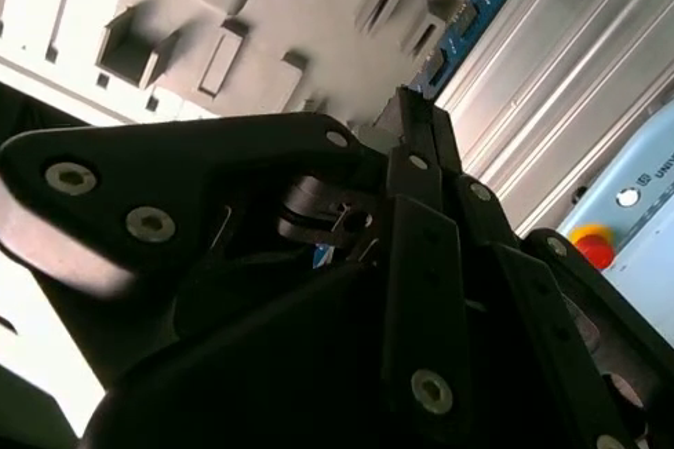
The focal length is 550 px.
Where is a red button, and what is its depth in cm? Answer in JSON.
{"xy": [597, 244], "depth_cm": 40.9}
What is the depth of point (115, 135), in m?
0.085
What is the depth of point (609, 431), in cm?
7.2
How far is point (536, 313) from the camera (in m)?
0.089
